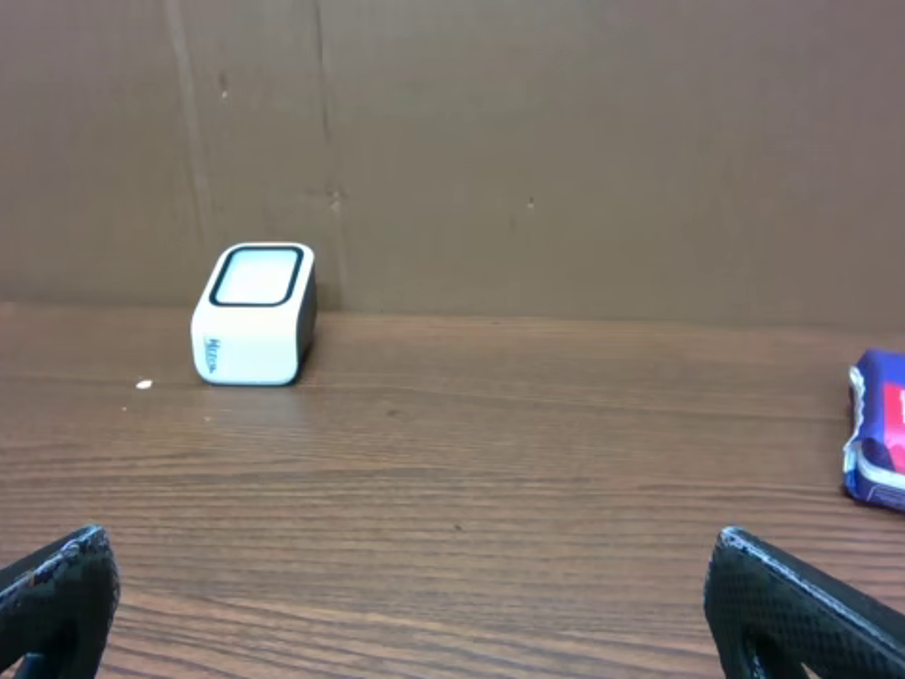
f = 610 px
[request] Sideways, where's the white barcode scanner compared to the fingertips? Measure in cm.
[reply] left: 13
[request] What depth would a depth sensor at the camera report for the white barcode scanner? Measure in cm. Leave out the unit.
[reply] 51
